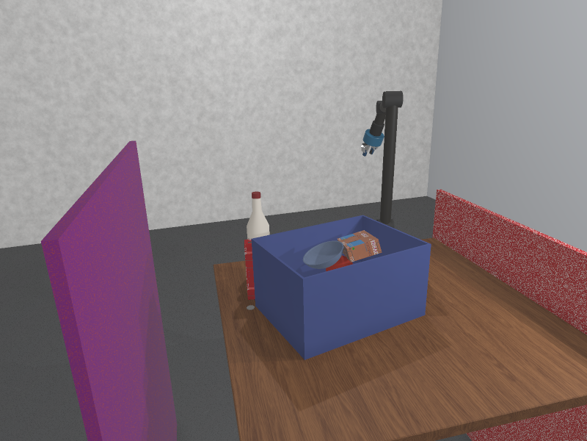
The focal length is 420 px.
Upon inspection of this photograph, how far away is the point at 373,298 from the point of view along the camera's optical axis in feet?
3.587

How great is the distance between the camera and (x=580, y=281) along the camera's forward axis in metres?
1.106

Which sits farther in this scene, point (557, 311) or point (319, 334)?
point (557, 311)

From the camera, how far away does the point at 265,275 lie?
3.822ft

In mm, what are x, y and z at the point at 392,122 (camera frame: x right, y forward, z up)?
(326, 1386, 322)

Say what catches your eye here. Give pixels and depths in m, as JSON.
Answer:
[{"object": "box", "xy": [359, 245], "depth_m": 1.141}, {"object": "bowl", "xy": [323, 254], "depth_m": 1.225}]

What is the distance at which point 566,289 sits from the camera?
1.154 m

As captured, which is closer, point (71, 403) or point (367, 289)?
point (367, 289)

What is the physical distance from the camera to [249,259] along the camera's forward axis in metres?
1.280

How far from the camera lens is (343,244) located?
3.860 feet

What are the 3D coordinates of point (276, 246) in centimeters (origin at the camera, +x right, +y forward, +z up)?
(-4.9, 125.8, -7.8)

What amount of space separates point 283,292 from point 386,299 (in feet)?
0.903

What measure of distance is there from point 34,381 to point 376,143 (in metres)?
1.979

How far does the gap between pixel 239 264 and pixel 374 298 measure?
635 mm

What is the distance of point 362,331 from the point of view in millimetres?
1107

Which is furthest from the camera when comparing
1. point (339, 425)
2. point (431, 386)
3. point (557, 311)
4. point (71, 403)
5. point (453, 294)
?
point (71, 403)

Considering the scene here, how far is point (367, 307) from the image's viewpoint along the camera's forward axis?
109.2 cm

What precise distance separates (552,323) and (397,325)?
0.426 meters
